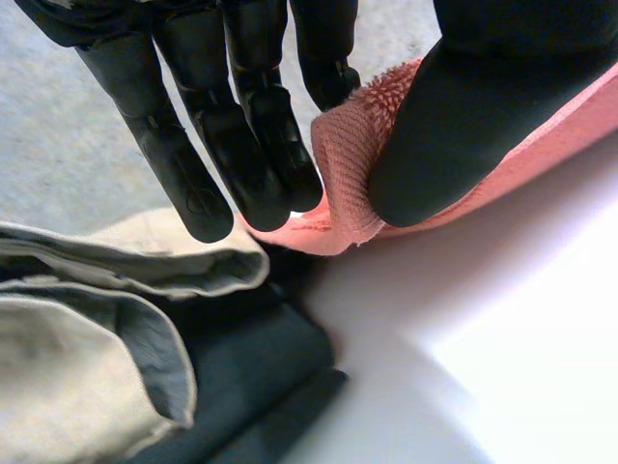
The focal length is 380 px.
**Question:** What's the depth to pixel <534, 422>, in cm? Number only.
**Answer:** 14.1

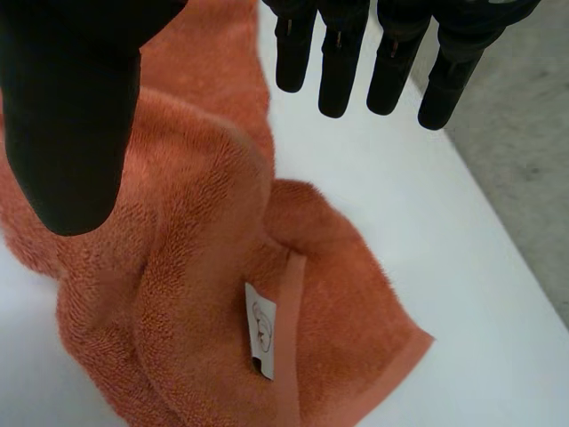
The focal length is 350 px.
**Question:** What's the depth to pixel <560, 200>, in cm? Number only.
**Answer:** 49.1

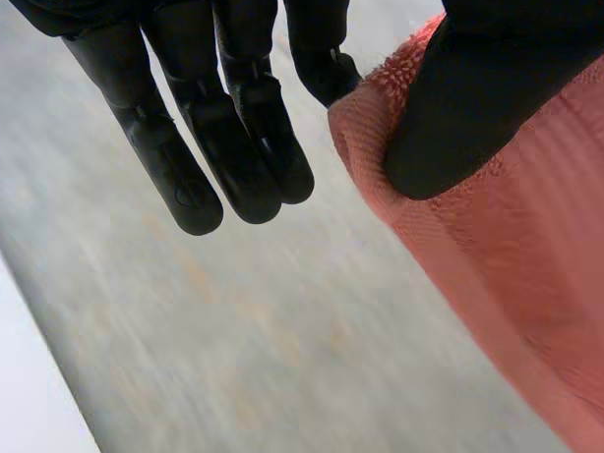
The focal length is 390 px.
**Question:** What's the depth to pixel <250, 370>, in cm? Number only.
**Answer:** 49.2

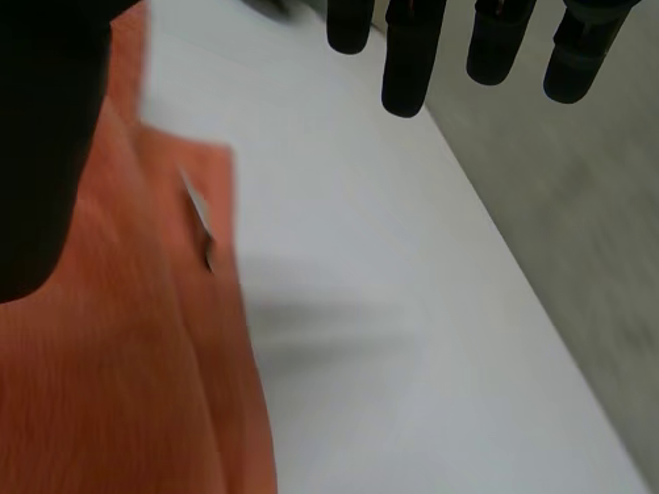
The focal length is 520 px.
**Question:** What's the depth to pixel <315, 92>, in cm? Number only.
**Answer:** 48.7

